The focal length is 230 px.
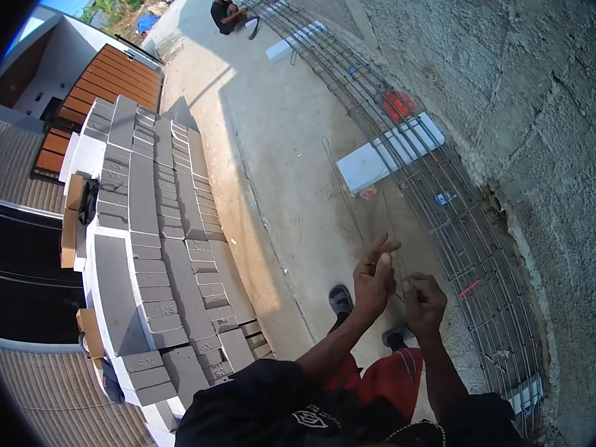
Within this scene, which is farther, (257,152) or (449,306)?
(257,152)

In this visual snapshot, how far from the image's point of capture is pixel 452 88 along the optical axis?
645mm

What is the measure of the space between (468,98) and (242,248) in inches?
62.53

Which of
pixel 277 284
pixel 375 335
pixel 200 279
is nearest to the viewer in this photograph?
pixel 375 335

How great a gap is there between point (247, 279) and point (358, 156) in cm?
107.6

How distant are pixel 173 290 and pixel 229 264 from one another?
0.547 m

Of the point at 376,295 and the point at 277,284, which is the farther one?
the point at 277,284

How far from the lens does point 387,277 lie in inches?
12.77

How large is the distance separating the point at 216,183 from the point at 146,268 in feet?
3.393

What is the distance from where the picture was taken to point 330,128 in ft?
4.461

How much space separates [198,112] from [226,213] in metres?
1.415

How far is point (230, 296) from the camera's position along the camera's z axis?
1.388 m

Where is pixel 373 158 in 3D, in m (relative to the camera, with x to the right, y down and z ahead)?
(0.410, -0.360, 1.178)

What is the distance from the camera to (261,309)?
1471 millimetres

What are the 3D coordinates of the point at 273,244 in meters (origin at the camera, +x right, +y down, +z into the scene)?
(-0.159, 0.136, 1.504)

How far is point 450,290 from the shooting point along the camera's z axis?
3.153 ft

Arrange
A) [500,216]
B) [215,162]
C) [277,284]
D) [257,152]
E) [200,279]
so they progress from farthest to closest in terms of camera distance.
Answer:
1. [215,162]
2. [257,152]
3. [277,284]
4. [200,279]
5. [500,216]

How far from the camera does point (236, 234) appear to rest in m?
1.634

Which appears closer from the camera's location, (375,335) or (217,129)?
(375,335)

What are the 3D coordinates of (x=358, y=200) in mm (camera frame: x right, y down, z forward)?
(335, -130, 1241)

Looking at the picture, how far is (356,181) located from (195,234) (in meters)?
1.073

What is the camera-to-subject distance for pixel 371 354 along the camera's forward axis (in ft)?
3.524

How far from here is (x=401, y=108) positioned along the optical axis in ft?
3.675
